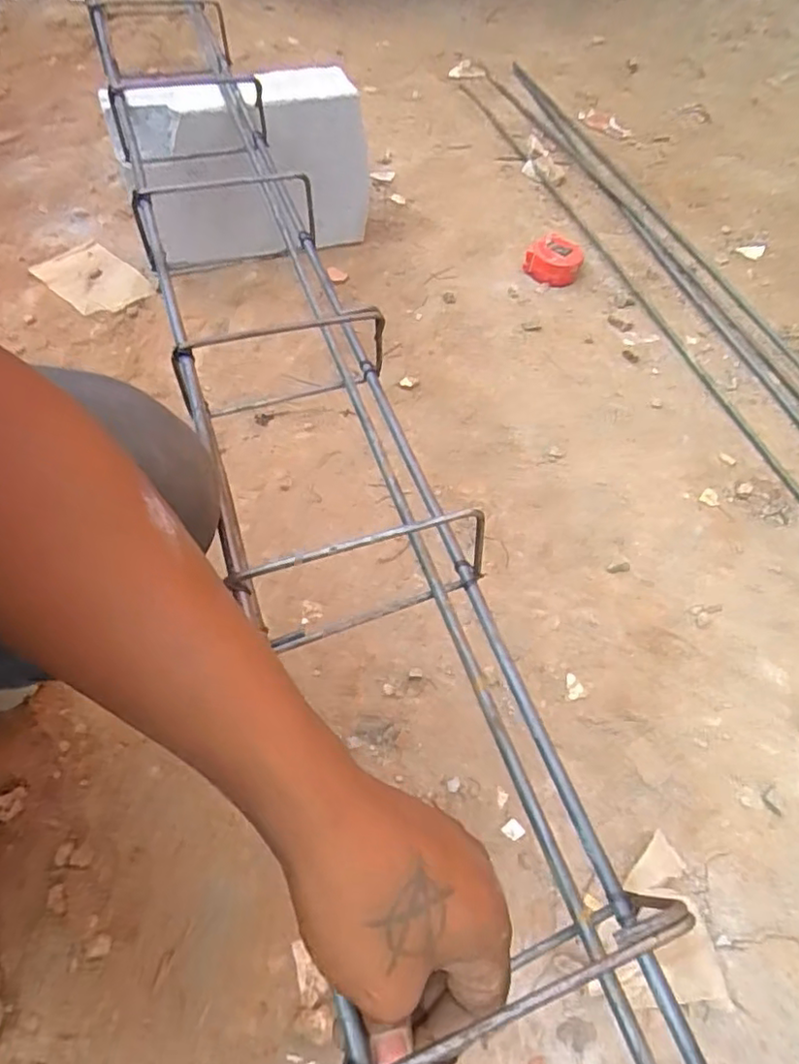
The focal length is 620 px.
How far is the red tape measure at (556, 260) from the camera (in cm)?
86.0
